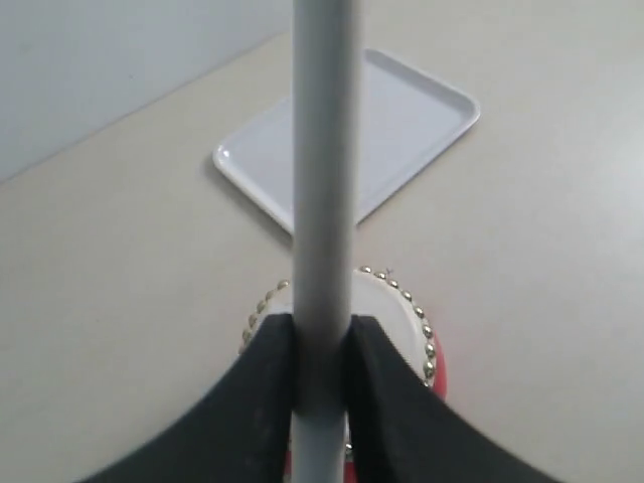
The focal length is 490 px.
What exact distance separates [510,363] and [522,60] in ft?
1.24

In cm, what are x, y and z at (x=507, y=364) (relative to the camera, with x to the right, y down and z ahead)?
(14.6, 11.3, 38.8)

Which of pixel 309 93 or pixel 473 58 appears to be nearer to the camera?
pixel 309 93

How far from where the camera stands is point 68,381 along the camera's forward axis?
0.43 m

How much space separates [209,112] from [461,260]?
1.173 ft

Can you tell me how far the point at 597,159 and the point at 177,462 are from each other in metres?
0.53

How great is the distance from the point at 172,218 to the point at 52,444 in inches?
8.91

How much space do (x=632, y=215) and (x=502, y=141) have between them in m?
0.14

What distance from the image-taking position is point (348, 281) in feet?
0.34

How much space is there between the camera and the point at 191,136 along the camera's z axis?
59.6cm

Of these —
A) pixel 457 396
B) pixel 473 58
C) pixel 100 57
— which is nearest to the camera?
pixel 457 396

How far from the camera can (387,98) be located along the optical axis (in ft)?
1.92

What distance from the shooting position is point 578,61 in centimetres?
58.1

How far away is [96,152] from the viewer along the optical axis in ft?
1.97

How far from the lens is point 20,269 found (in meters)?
0.51

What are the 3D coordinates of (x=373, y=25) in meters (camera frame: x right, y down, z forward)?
(0.073, -0.263, 0.678)

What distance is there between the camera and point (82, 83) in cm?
57.1

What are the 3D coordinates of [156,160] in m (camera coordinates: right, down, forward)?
(-0.191, -0.068, 0.580)

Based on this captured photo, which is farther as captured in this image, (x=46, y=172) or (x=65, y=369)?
(x=46, y=172)

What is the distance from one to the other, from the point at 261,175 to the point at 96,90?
228mm

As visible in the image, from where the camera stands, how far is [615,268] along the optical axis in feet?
1.39

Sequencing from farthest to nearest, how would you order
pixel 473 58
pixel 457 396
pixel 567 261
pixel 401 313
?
pixel 473 58, pixel 567 261, pixel 457 396, pixel 401 313

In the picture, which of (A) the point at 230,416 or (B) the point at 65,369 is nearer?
(A) the point at 230,416
